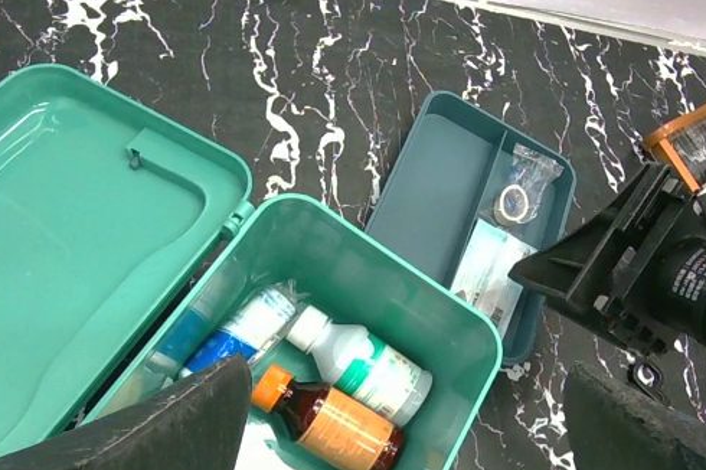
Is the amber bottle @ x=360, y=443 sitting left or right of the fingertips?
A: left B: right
A
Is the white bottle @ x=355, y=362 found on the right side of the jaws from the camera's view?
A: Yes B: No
B
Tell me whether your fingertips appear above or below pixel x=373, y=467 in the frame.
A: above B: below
A
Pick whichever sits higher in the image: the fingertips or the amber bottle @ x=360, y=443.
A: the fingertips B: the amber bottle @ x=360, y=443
A
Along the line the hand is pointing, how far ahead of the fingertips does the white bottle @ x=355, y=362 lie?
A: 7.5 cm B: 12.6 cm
B
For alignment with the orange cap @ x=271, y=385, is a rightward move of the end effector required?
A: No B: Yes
A
